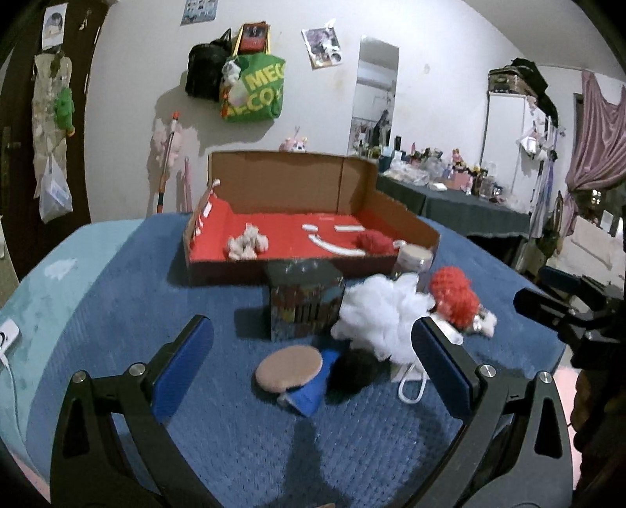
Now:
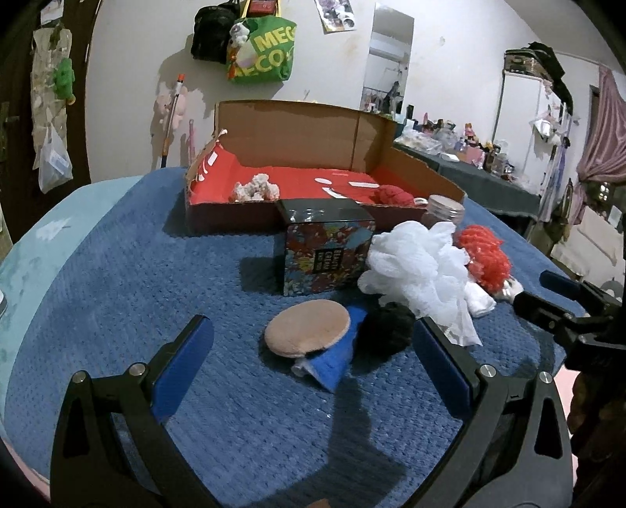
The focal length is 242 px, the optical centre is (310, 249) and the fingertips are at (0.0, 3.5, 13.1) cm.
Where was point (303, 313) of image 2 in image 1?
[285, 357]
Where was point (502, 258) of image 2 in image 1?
[469, 297]
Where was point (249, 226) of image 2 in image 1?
[242, 277]
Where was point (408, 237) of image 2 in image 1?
[373, 293]
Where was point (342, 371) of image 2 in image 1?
[318, 402]
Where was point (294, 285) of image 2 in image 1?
[280, 333]
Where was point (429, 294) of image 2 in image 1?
[390, 340]
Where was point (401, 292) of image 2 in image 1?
[366, 339]
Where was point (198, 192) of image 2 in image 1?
[196, 248]
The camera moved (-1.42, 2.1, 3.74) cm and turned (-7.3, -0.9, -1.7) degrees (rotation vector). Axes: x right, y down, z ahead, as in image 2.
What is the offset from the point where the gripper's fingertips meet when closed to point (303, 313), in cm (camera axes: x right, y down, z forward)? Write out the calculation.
Match in image 1: (285, 357)
Lens distortion: small
Corrected for the turn = (285, 357) rotated by (7.3, 0.9, 1.7) degrees = (287, 321)
Disparity in x = 287 − 303 = -16 px
Pixels from centre = 287 − 310 = -23 px
Depth = (focal length × move right − pixels from centre × move ahead) / disparity = (242 × (-1.42) − (-23) × 3.74) / (-16) = (-343.64 − (-86.02)) / (-16) = -257.62 / (-16) = 16.1 cm
Right of the camera = (x − centre x) × depth / focal length = (303 − 310) × 16.1 / 242 = -0.5 cm
Down from the camera = (y − centre y) × depth / focal length = (313 − 249) × 16.1 / 242 = 4.3 cm
Offset = (right, down, depth) − fingertips = (-0.5, 4.3, 16.1) − (0.0, 3.5, 13.1) = (-0.5, 0.8, 3.0) cm
Between the fingers? no
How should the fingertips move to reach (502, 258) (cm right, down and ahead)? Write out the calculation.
Match in image 1: (469, 297)
Lens distortion: too large to triangulate
Depth ≈ 18.6 cm
Right of the camera ≈ 19.2 cm
Down from the camera ≈ 0.9 cm
Offset = (right, down, depth) − fingertips = (19.2, 0.9, 18.6) − (0.0, 3.5, 13.1) = (19.2, -2.6, 5.5) cm
Between the fingers? no
